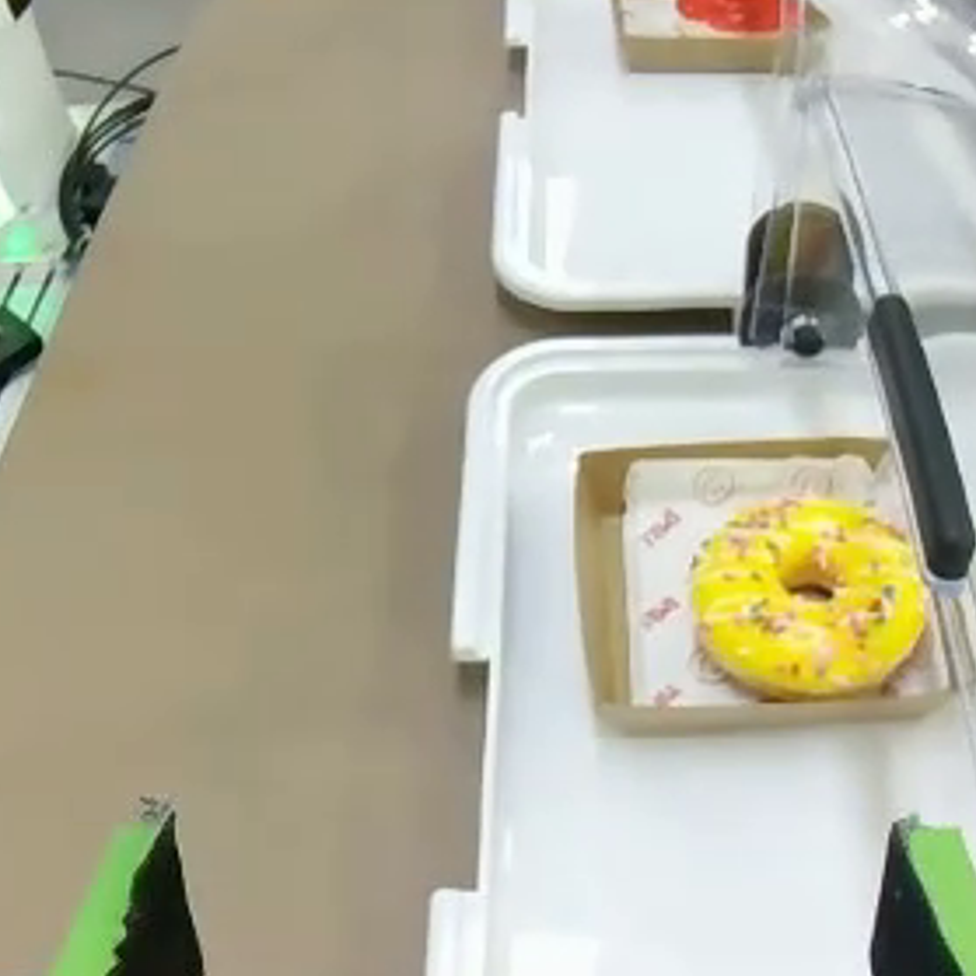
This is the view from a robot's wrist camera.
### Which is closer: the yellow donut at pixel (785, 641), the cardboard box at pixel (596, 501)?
yellow donut

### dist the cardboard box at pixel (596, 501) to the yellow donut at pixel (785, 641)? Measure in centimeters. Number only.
11

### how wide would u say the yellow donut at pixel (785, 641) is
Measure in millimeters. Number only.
91

